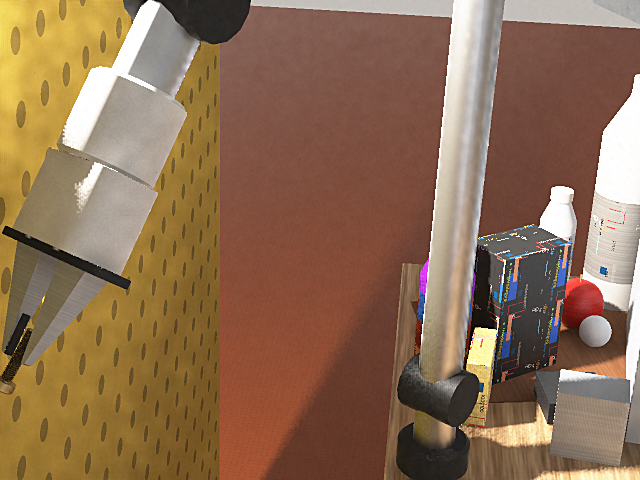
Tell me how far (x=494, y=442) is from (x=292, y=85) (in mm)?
3488

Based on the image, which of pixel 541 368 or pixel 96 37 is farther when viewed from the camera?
pixel 541 368

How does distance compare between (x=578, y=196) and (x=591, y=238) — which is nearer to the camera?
(x=591, y=238)

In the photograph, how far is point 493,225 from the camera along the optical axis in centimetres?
335.8

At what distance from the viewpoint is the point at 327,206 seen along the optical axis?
3446 millimetres

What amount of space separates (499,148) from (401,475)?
9.581 ft

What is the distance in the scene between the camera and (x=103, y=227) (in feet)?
2.249

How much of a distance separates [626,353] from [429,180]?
2281 millimetres

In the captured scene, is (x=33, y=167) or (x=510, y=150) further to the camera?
(x=510, y=150)

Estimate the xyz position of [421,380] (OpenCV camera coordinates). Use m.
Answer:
(0.101, 0.140, 1.141)

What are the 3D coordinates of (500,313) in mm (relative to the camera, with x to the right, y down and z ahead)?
(207, 84, 1308)

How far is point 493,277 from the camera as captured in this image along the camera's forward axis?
1.304 m

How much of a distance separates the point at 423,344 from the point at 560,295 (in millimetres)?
291

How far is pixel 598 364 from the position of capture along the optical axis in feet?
4.597

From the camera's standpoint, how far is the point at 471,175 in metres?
1.048

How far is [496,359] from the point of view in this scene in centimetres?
133.3

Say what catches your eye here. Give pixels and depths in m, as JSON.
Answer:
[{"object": "bolt", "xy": [14, 366], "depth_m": 0.707}, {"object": "box", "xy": [483, 370], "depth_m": 1.235}]

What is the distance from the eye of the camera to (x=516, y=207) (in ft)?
11.462
